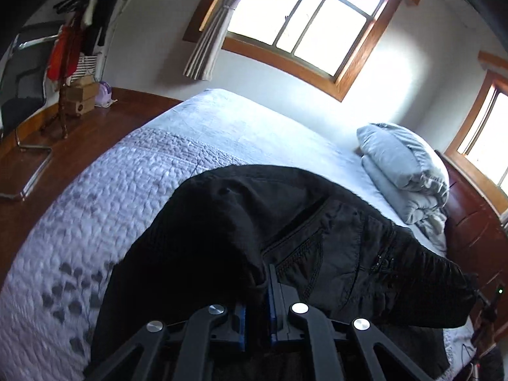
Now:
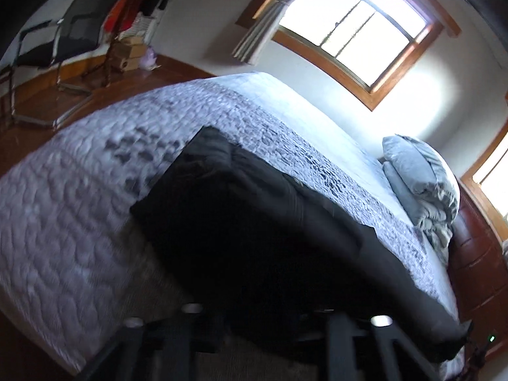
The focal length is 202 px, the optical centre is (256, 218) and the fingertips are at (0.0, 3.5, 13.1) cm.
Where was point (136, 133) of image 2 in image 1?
[62, 274]
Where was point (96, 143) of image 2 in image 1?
[36, 299]
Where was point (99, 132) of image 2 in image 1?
[34, 283]
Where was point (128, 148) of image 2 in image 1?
[60, 301]
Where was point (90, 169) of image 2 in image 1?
[42, 332]
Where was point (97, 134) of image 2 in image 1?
[33, 285]
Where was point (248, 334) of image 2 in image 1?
out of view
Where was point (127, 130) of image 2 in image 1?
[54, 271]
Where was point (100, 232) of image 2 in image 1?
out of view
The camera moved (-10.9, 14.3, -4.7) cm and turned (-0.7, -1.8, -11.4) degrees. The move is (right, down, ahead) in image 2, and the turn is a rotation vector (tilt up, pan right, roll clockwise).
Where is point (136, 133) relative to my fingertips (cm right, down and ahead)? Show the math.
Same point in image 1: (62, 274)
Lens distortion: too large to triangulate
Depth by eye: about 23.1 cm
Right of the camera: about -17.0 cm
Down from the camera: about -12.1 cm
Offset = (right, down, depth) - fingertips = (-17.0, -12.1, 23.1) - (0.0, 3.5, 13.1) = (-17.0, -15.6, 10.0) cm
Between the fingers? no
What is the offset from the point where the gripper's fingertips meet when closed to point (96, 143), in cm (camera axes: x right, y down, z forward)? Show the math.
Same point in image 1: (36, 299)
Lens distortion: too large to triangulate
Depth by eye: about 18.1 cm
Right of the camera: about -20.1 cm
Down from the camera: about -9.4 cm
Offset = (right, down, depth) - fingertips = (-20.1, -9.4, 18.1) - (0.0, 3.5, 13.1) = (-20.1, -12.9, 5.0) cm
Between the fingers? no
